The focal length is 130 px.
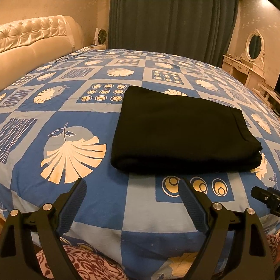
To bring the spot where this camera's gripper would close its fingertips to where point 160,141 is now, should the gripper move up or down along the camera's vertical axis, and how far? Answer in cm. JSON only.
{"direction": "up", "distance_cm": 3.7}

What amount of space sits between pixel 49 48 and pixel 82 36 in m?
0.69

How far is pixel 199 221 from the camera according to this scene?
0.07 metres

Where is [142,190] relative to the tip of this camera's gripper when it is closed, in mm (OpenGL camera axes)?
(12, -34, -49)

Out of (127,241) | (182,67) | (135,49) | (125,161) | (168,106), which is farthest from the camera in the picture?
(135,49)

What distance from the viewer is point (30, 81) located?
52.8cm

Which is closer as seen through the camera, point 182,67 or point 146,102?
point 146,102

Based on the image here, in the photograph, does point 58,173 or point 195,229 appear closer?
point 195,229

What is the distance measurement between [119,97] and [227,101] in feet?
1.51

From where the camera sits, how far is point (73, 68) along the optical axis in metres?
0.64

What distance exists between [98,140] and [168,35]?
10.099 ft

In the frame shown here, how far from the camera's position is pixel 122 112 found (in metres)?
0.25

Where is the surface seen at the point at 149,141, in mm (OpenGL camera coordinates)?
(13, -2, -190)

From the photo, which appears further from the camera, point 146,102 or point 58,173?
point 146,102

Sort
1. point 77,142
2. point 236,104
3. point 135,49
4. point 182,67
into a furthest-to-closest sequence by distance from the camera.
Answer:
point 135,49 → point 182,67 → point 236,104 → point 77,142

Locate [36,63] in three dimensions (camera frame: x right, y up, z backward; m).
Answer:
(-0.860, 0.665, -0.715)

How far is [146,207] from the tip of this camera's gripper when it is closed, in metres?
0.06

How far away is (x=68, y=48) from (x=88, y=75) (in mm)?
1079

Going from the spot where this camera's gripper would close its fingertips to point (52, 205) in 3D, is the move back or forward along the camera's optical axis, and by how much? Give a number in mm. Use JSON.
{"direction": "back", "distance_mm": 66}

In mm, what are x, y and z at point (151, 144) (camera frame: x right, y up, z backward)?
(17, -6, -186)

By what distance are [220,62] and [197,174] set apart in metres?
3.44

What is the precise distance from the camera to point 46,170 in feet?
0.58

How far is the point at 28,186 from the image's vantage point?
15.0 centimetres

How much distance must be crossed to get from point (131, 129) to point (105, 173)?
0.267 ft

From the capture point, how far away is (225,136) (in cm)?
21.7

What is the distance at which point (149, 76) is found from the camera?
0.54m

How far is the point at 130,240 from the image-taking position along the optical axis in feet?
0.42
